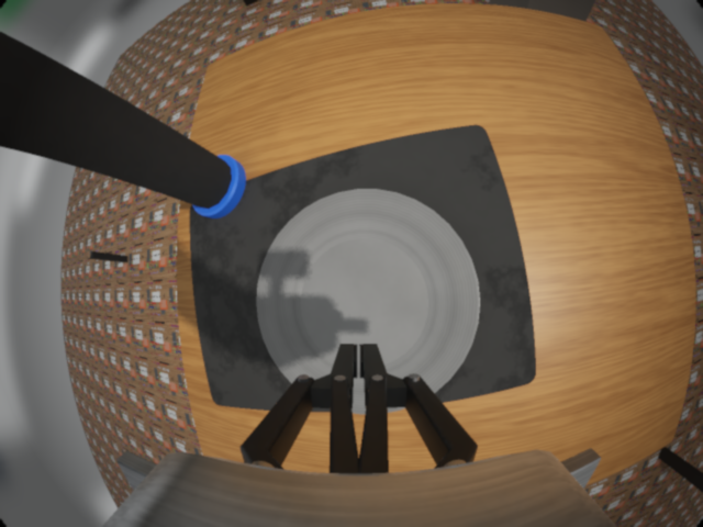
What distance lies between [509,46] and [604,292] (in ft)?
1.198

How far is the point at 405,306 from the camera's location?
268 mm

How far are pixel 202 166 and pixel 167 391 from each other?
2015 mm

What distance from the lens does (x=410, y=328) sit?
0.265 m

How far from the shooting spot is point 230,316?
1.053ft

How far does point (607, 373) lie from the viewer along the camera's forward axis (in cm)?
20.3

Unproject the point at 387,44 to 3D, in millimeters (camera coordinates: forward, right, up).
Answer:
(304, 53, 323)

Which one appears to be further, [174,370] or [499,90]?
[174,370]

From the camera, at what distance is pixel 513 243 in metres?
0.250

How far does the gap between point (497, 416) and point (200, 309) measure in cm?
40.1

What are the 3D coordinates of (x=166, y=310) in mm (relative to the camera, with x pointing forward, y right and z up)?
(1538, -1275, -321)

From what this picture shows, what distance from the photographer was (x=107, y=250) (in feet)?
5.992

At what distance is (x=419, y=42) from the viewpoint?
293 millimetres

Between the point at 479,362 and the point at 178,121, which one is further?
the point at 178,121

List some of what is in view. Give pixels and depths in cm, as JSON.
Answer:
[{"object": "plate", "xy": [368, 289], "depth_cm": 27.9}]

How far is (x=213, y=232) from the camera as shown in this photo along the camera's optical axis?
33.8 centimetres

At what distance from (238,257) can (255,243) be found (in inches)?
1.20

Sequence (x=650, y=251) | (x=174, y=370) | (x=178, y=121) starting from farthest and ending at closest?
(x=178, y=121), (x=174, y=370), (x=650, y=251)
